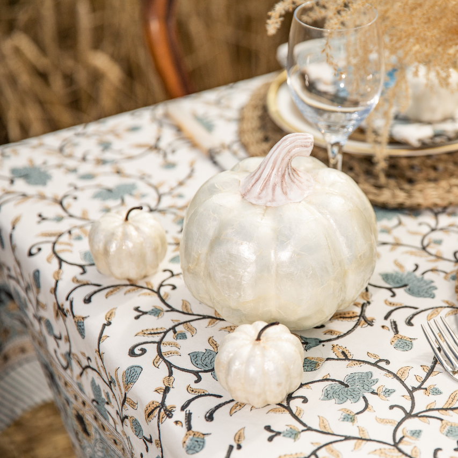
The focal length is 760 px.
### If I drew a straight line from the point at (389,289) to the wine glass stem at (335,155), how long would it be (inches)?
6.9

### Quick sanity check: the large white pumpkin at (280,238) more than 70 inches out from the camera? Reply YES or NO.
NO

### How far off is the pumpkin stem at (280,174) from whoever took this picture (inches)?
28.3

